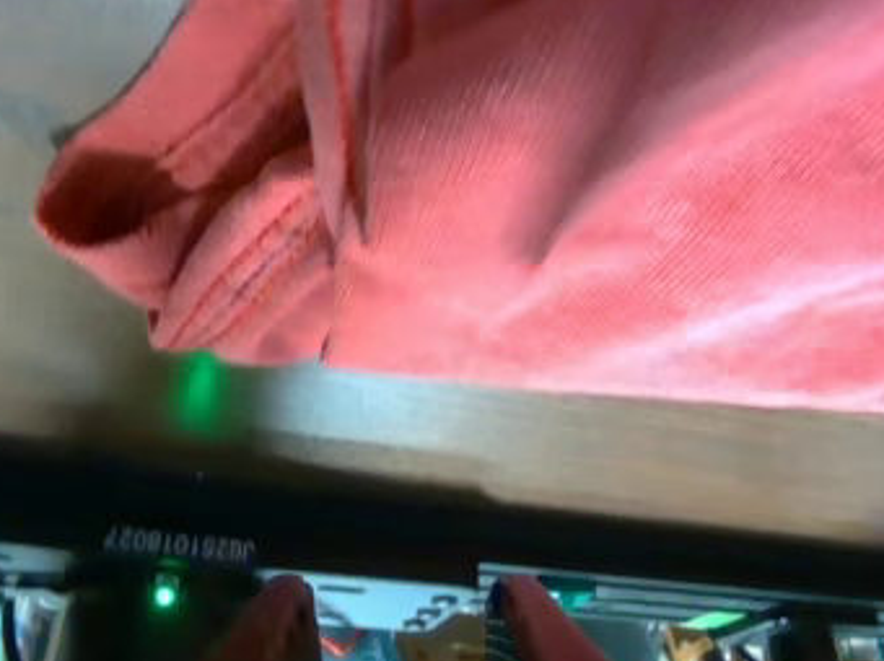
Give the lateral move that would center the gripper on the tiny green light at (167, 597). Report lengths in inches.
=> Left by 2.9 inches.
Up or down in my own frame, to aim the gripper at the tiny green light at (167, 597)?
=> Down.
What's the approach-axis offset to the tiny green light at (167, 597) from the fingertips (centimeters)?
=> About 12.4 centimeters.
